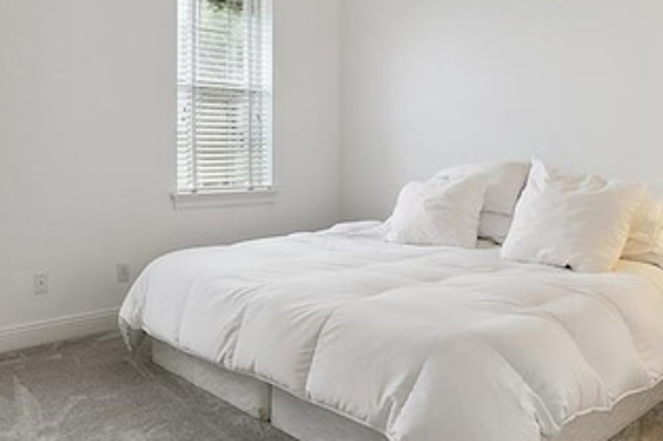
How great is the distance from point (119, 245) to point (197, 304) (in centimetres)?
133

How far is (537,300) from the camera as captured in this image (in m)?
2.41

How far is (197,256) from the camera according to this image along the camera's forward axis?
2987 millimetres

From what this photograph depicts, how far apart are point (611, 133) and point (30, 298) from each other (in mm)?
3284

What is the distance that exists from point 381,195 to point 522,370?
2.90 m

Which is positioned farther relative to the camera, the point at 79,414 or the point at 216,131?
the point at 216,131

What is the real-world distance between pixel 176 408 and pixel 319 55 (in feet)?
9.79

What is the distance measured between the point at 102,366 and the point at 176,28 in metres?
2.07

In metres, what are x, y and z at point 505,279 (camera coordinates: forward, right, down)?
(2.60, 0.66, 0.22)

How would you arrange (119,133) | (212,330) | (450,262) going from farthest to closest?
(119,133) > (450,262) > (212,330)

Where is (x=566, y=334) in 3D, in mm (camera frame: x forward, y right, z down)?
(2193, 740, 353)

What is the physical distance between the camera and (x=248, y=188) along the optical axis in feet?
14.5

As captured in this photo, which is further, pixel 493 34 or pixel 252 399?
pixel 493 34

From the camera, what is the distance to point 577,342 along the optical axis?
7.27 feet

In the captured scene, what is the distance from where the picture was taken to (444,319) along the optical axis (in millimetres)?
2093

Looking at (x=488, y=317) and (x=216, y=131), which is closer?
(x=488, y=317)

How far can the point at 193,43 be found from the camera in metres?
4.02

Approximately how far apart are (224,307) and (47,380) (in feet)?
3.51

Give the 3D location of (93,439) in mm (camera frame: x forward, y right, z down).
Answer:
(2400, -891, 808)

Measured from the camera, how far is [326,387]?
2087mm

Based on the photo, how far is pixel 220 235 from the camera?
430 centimetres

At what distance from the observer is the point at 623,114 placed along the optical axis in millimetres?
3605

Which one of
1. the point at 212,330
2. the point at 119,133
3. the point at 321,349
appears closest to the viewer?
the point at 321,349
